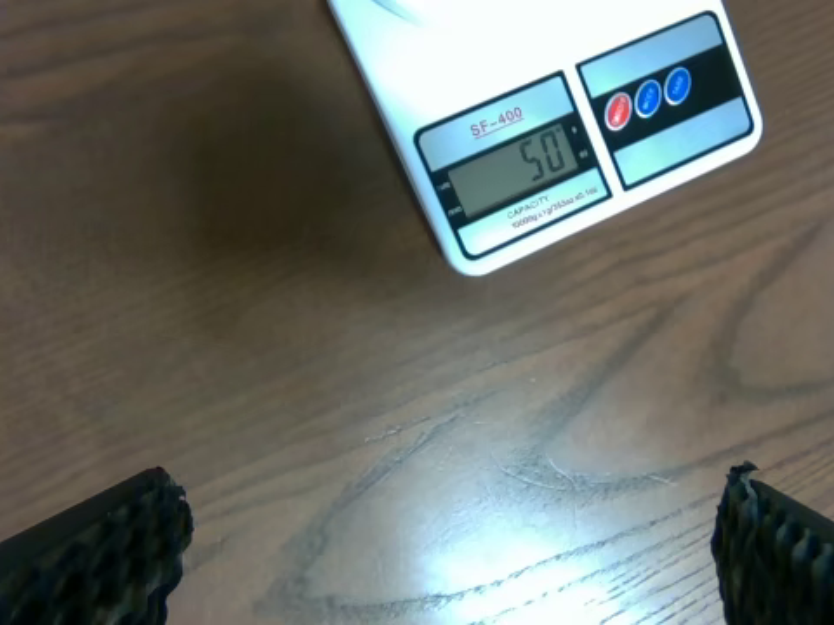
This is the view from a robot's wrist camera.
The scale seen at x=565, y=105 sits 227 mm from the camera.
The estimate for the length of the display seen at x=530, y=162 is 50 mm.
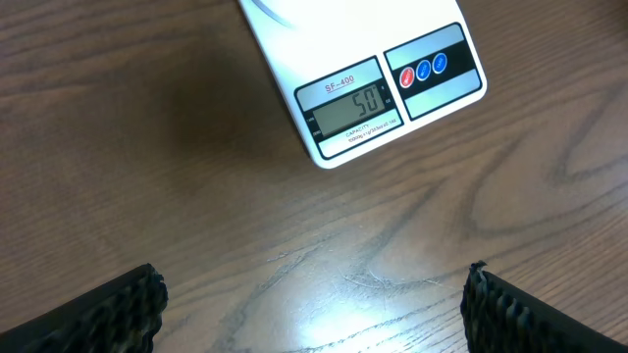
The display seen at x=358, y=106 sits 231 mm from the camera.
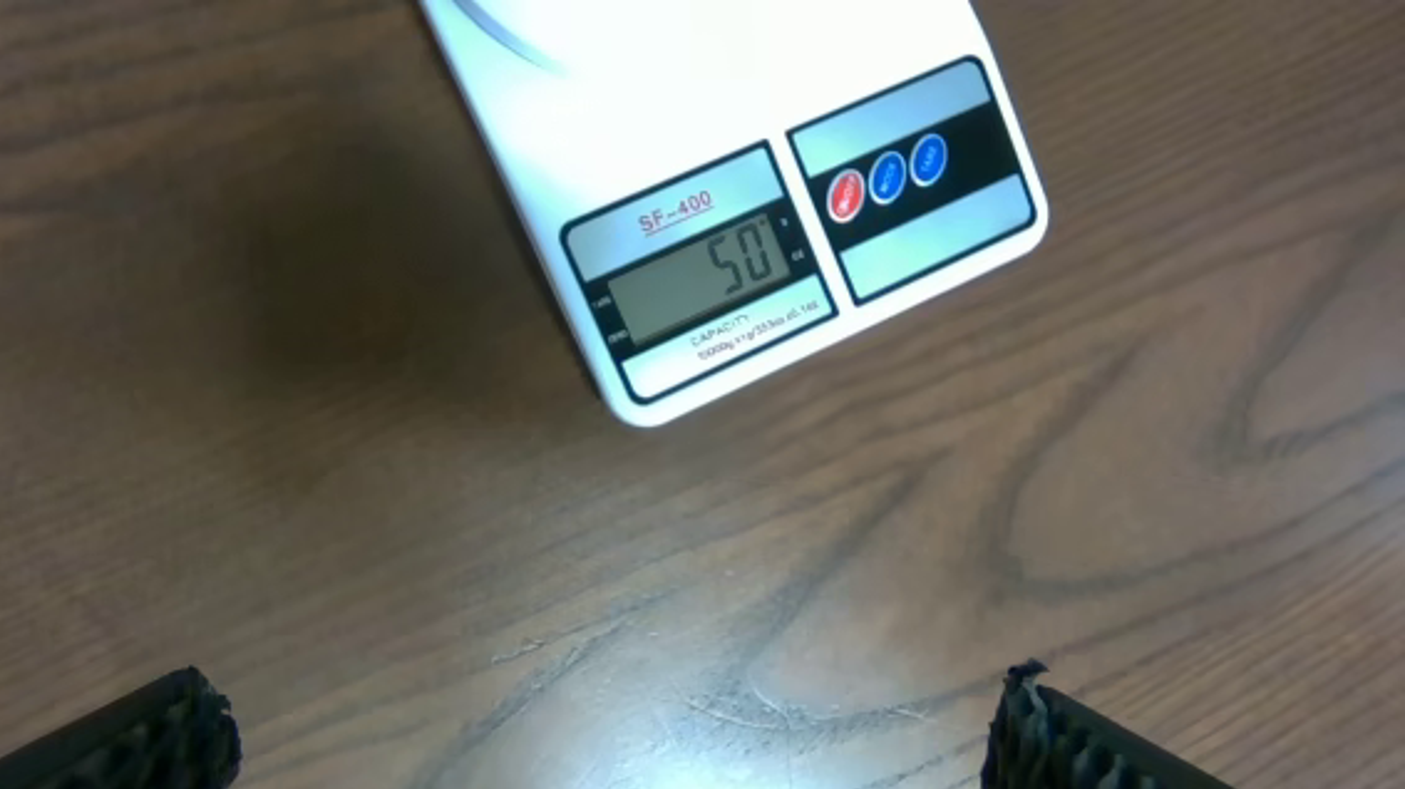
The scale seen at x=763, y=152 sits 232 mm from the camera.
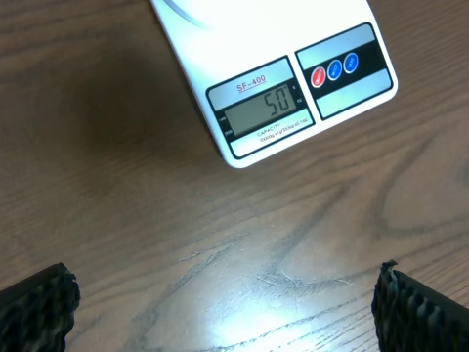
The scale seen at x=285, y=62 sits 232 mm from the camera.
